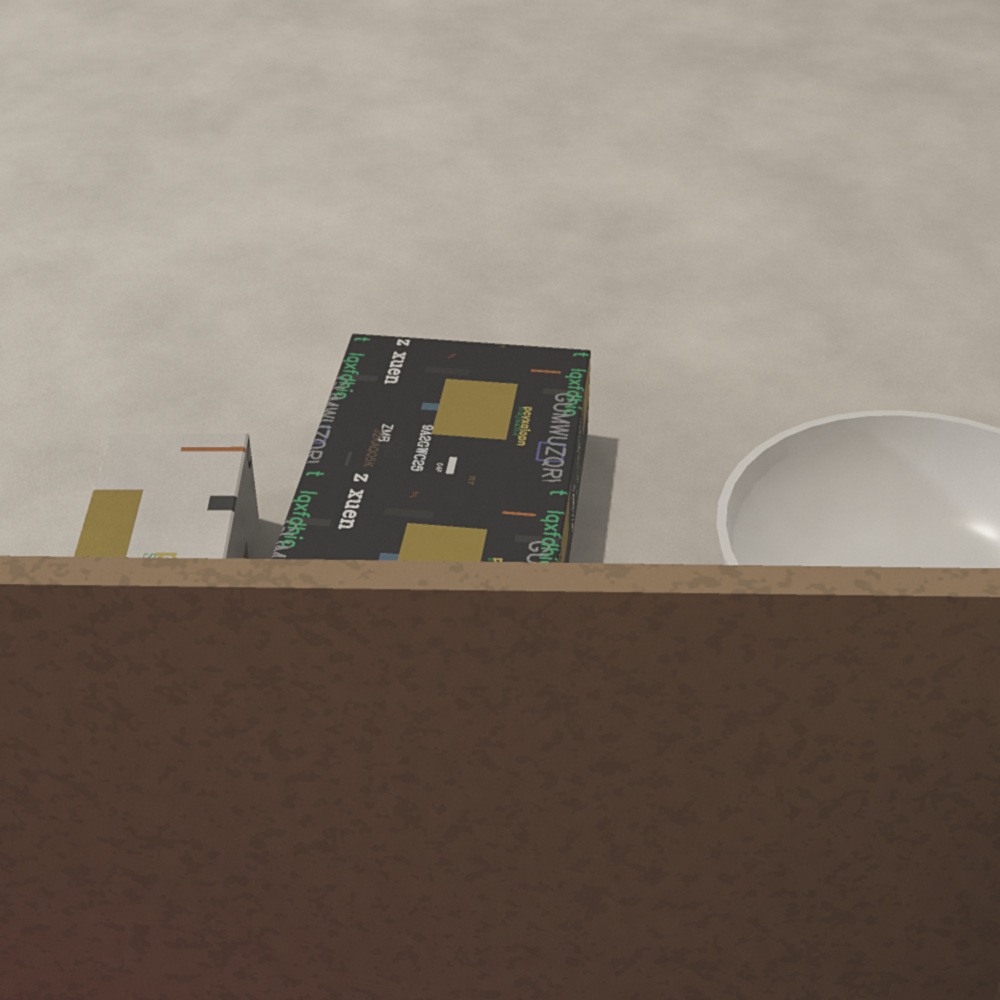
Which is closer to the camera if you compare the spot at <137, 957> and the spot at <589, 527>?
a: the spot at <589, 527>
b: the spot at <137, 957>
b: the spot at <137, 957>
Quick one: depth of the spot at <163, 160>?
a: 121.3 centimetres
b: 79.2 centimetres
b: 79.2 centimetres
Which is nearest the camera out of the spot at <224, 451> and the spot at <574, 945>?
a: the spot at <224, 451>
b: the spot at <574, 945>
b: the spot at <574, 945>
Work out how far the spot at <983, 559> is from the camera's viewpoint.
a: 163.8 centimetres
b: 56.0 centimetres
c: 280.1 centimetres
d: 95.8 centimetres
b: 56.0 centimetres
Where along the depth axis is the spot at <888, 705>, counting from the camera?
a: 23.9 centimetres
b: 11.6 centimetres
a: 23.9 centimetres
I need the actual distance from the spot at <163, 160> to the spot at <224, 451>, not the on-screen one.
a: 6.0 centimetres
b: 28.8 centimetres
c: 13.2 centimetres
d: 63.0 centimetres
b: 28.8 centimetres
